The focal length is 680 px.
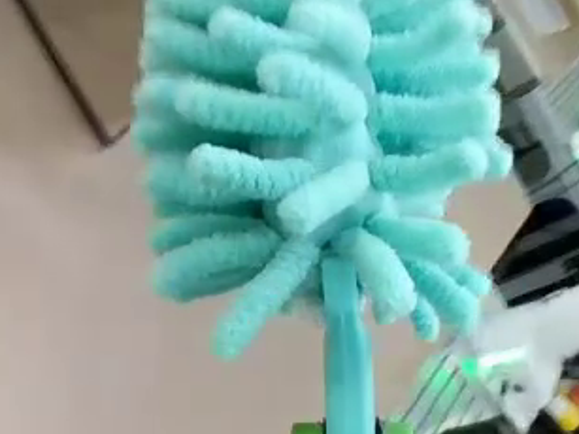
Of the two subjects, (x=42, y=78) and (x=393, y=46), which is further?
(x=42, y=78)

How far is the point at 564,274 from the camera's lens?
2171 millimetres

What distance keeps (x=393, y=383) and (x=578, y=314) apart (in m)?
0.444

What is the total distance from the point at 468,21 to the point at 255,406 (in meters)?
0.513

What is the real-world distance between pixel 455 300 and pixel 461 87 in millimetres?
45

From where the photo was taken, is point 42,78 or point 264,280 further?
point 42,78

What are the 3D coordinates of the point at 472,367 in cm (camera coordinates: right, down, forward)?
(30.8, 25.0, 110.3)

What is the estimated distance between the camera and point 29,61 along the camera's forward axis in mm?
571

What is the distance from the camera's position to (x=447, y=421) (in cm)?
101.5

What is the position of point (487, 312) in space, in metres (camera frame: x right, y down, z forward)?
(0.352, 0.166, 1.172)

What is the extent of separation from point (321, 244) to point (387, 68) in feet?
0.126

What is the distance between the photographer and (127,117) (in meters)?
0.628

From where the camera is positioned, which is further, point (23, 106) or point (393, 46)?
point (23, 106)

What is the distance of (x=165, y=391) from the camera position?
0.541 meters

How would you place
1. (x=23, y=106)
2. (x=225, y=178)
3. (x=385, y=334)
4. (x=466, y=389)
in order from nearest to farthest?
(x=225, y=178)
(x=23, y=106)
(x=385, y=334)
(x=466, y=389)

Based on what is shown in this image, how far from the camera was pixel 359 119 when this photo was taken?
0.417ft

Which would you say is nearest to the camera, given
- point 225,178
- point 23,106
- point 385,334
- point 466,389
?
point 225,178

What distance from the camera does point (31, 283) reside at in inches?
19.53

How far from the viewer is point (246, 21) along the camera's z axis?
123 millimetres

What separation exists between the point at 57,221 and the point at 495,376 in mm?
825

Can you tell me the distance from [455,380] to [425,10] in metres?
1.011

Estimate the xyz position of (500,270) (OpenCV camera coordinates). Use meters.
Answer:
(0.815, 0.201, 2.550)

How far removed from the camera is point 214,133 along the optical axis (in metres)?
0.131
